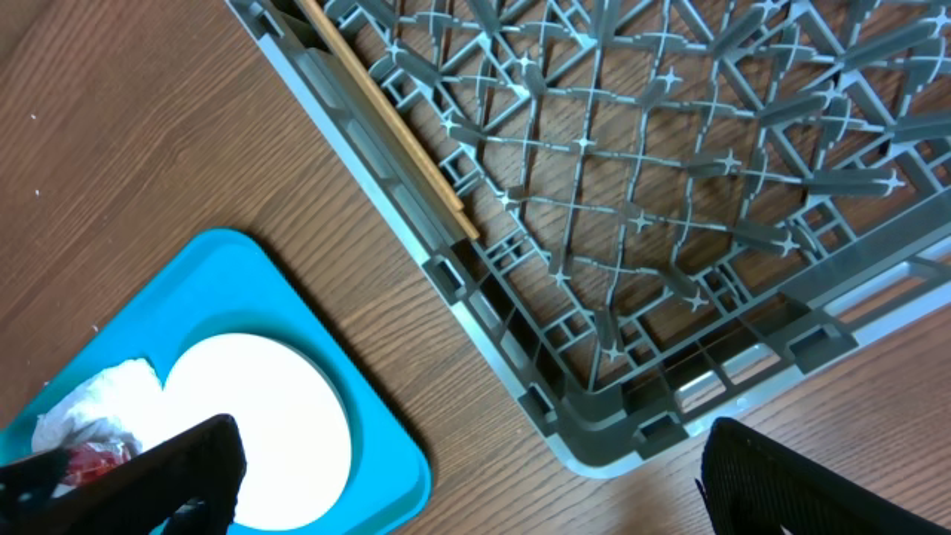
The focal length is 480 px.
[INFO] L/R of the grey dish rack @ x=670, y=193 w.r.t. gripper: right
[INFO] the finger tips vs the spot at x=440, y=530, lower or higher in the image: higher
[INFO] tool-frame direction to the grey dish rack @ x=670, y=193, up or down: down
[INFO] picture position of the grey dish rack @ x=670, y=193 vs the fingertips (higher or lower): higher
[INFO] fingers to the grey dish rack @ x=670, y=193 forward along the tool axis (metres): 0.25
